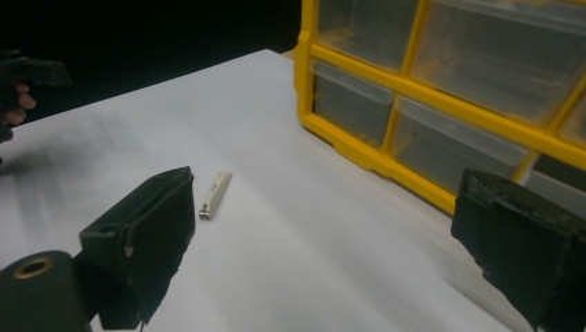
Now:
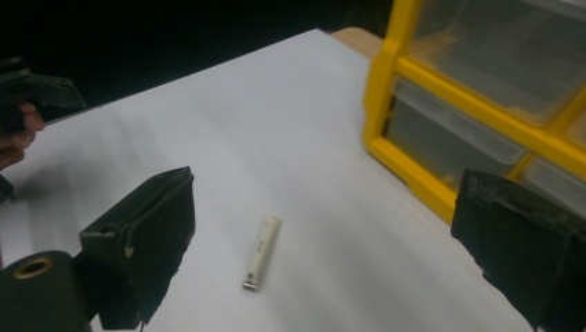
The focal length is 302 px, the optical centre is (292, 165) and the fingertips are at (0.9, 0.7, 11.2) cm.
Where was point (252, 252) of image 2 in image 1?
[207, 190]
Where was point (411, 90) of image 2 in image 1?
[324, 67]
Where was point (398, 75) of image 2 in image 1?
[314, 58]
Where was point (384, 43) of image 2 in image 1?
[300, 35]
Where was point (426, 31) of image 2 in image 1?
[329, 25]
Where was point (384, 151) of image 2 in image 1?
[314, 122]
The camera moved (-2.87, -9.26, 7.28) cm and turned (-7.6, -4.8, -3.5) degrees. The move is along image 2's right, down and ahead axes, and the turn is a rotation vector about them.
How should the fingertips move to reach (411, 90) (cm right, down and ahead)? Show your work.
Match in image 1: (324, 67)
Lens distortion: small
With the camera's turn undone = (324, 67) rotated by (7.6, 4.8, 3.5) degrees = (360, 22)
Shift in y = 22 - 90 = -68 px
Pixels from centre = 22 - 165 = -143 px
Depth = (focal length * move down - pixels from centre * move ahead) / shift = (302 * (-9.26) - (-143) * 7.28) / (-68) = (-2796.52 - (-1041.04)) / (-68) = -1755.48 / (-68) = 25.8 cm
Right of the camera = (x - centre x) * depth / focal length = (411 - 292) * 25.8 / 302 = 10.2 cm
Down from the camera = (y - centre y) * depth / focal length = (90 - 165) * 25.8 / 302 = -6.4 cm
Offset = (right, down, depth) - fingertips = (10.2, -6.4, 25.8) - (0.9, 0.7, 11.2) = (9.3, -7.1, 14.6) cm
Between the fingers? no
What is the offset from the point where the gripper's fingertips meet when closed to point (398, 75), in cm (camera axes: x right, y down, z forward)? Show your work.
Match in image 1: (314, 58)
Lens distortion: small
With the camera's turn undone = (314, 58) rotated by (7.6, 4.8, 3.5) degrees = (350, 11)
Shift in y = 11 - 75 = -64 px
Pixels from centre = 11 - 165 = -154 px
Depth = (focal length * move down - pixels from centre * move ahead) / shift = (302 * (-9.26) - (-154) * 7.28) / (-64) = (-2796.52 - (-1121.12)) / (-64) = -1675.4 / (-64) = 26.2 cm
Right of the camera = (x - centre x) * depth / focal length = (398 - 292) * 26.2 / 302 = 9.2 cm
Down from the camera = (y - centre y) * depth / focal length = (75 - 165) * 26.2 / 302 = -7.8 cm
Offset = (right, down, depth) - fingertips = (9.2, -7.8, 26.2) - (0.9, 0.7, 11.2) = (8.3, -8.5, 15.0) cm
Between the fingers? no
